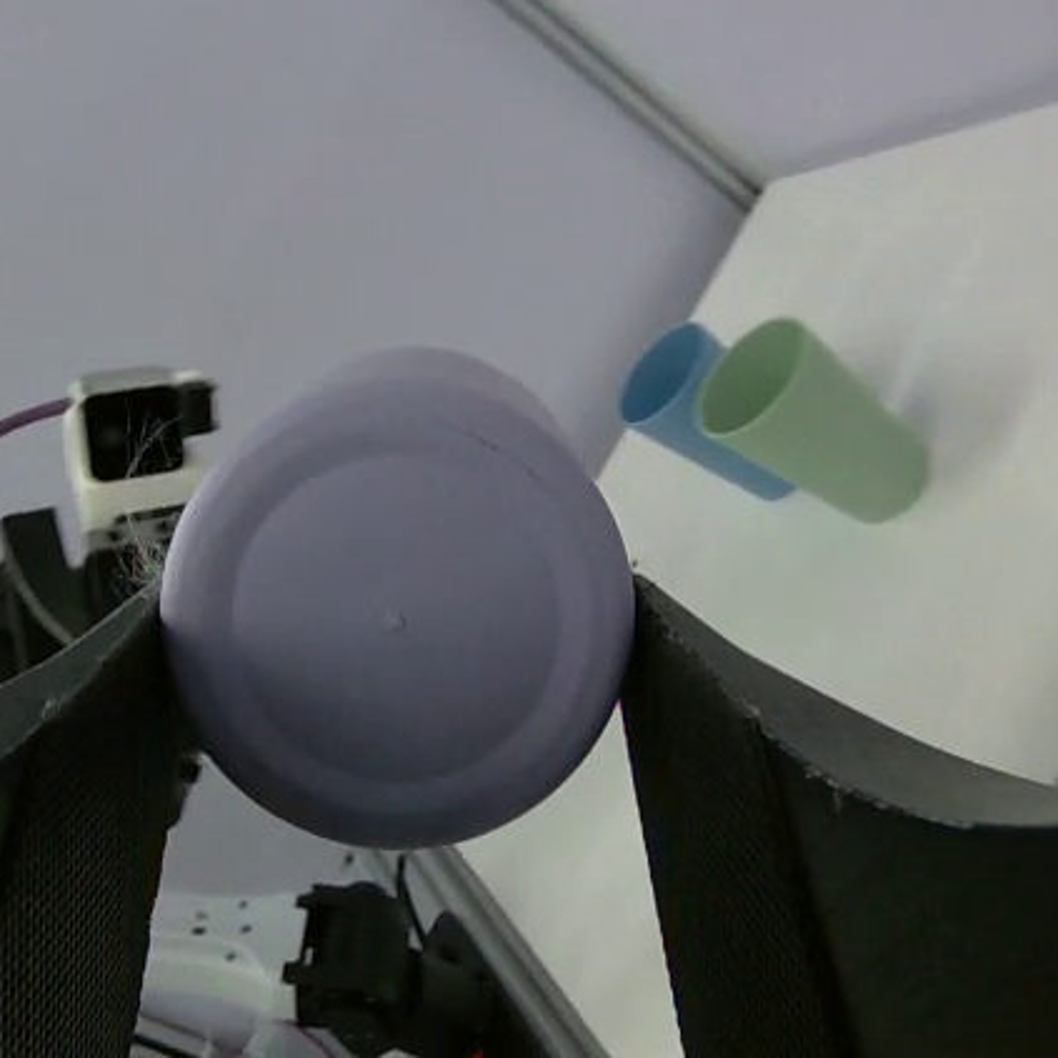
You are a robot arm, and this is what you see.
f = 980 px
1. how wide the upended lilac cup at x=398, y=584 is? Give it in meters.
0.060 meters.
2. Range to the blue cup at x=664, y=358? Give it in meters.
0.723 meters.
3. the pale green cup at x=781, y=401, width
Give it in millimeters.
74 millimeters.
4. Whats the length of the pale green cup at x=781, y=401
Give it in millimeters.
147 millimeters.
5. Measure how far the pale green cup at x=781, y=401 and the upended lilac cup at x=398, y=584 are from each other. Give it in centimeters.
47.7 centimeters.
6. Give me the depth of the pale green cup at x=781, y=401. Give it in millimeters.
549 millimeters.
